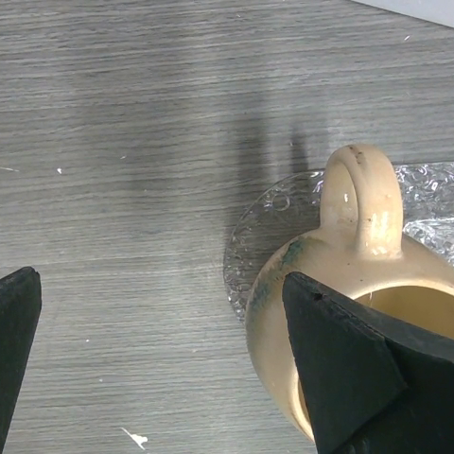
In order to align with the glazed beige mug, should the arm translate left or right? right
what's the forward distance to the glazed beige mug from the fingertips along the gripper's pointing direction 1.4 cm
